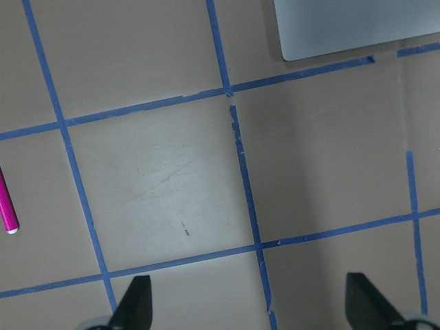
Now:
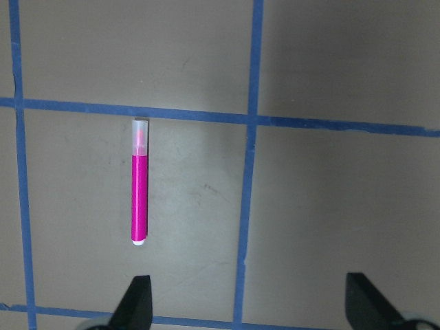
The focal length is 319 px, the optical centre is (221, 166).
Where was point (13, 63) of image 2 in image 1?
out of view
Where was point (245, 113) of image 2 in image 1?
[56, 120]
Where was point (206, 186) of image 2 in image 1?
[47, 180]
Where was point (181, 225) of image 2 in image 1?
[40, 213]
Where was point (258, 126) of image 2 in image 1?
[68, 127]
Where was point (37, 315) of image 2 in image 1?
out of view
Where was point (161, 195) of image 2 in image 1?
[19, 194]
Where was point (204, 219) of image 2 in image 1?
[55, 204]
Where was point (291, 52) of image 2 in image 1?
[72, 70]
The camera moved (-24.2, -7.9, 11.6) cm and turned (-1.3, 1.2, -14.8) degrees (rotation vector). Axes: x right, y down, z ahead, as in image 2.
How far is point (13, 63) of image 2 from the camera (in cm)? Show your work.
In image 1: out of view, so can't triangulate
Depth ≈ 32.0 cm
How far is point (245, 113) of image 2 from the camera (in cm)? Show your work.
In image 1: (56, 120)
Lens distortion: small
Corrected for the turn = (56, 120) rotated by (1.3, -1.2, 14.8) degrees = (65, 70)
Shift in x = 65 − 245 = -180 px
Pixels from centre = 65 − 221 = -156 px
Depth = (focal length × move right − pixels from centre × move ahead) / shift = (319 × (-24.2) − (-156) × 11.6) / (-180) = (-7719.8 − (-1809.6)) / (-180) = -5910.2 / (-180) = 32.8 cm
